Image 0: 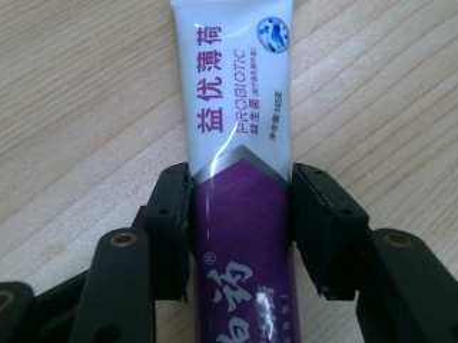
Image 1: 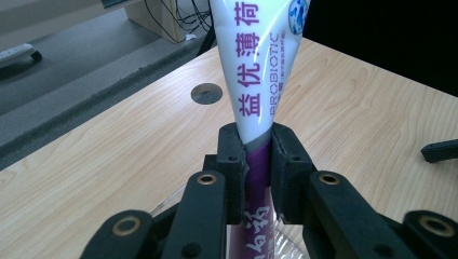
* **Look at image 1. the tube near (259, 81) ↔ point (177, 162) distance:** 0.22 m
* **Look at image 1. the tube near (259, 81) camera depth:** 0.09 m
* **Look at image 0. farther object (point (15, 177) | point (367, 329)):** Point (15, 177)
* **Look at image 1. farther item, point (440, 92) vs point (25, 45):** Point (25, 45)
